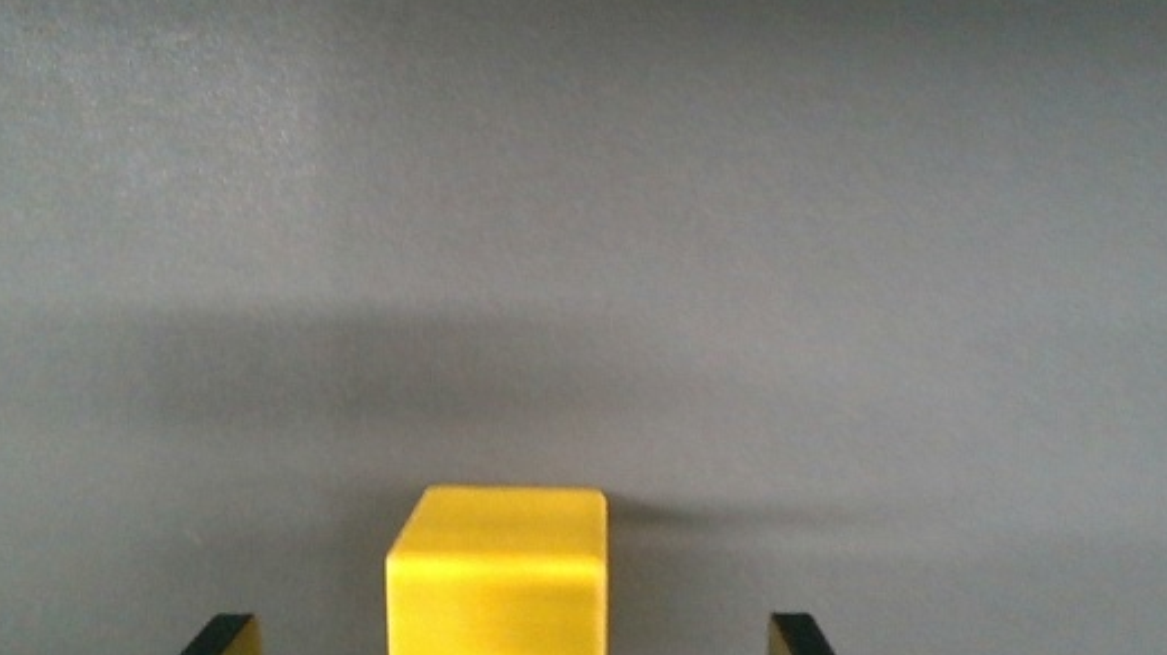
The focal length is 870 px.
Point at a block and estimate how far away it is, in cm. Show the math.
Position in the image: (495, 571)
Edges: (386, 621), (603, 624)
Apparent size = √((603 - 386)² + (624 - 621)²) = 217 px
Actual size ≈ 4.7 cm
Depth = focal length · actual size / apparent size = 870 · 4.7 / 217 = 18.8 cm
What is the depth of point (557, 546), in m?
0.20
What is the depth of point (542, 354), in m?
0.23
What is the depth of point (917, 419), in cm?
23.2
